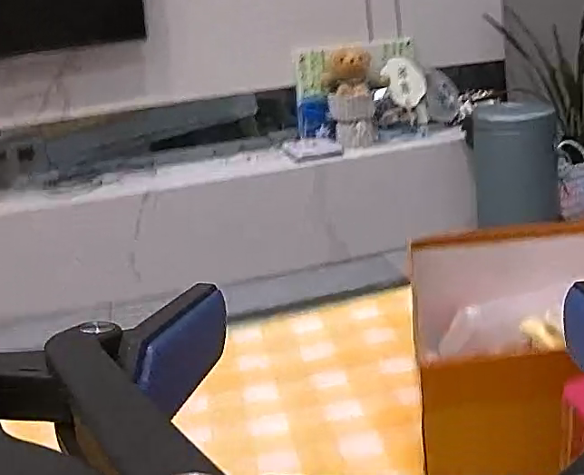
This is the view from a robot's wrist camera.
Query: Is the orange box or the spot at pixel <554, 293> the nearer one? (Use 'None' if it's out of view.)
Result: the orange box
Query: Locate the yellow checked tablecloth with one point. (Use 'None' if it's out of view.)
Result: <299, 380>
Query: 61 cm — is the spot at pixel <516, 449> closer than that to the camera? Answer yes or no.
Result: yes
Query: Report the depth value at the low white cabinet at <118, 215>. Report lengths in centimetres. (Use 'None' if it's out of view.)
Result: 177 cm
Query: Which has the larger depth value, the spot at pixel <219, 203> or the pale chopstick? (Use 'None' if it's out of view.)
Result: None
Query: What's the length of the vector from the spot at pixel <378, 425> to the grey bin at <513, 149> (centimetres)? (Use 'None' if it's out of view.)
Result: 139 cm
